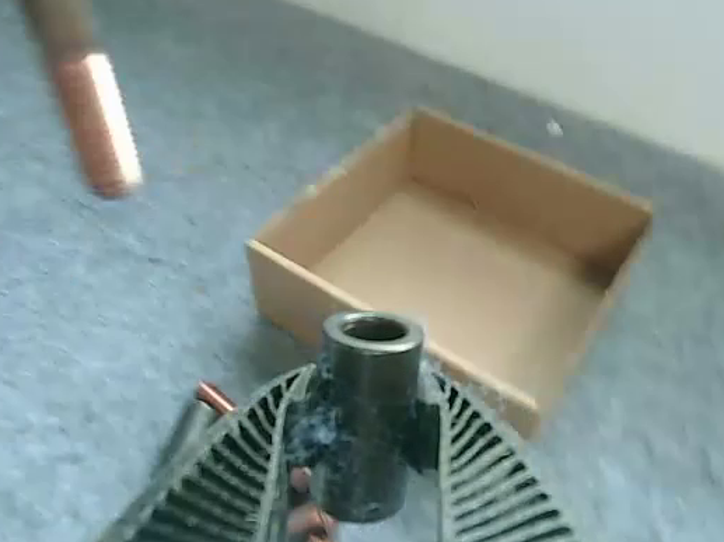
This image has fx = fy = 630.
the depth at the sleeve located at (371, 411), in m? 0.111 meters
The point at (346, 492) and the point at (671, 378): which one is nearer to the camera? the point at (346, 492)
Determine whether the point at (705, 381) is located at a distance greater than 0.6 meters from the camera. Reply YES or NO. NO
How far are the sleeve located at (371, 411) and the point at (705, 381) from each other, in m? 0.268 meters
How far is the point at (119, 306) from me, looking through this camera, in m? 0.339 meters
